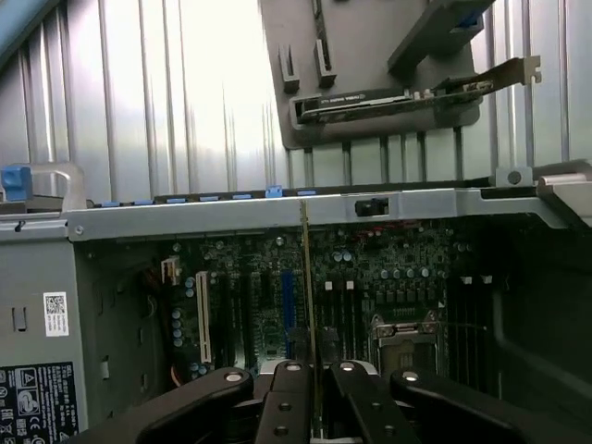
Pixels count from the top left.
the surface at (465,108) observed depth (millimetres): 352
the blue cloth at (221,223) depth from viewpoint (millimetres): No blue cloth in this image
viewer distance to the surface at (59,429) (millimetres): 211
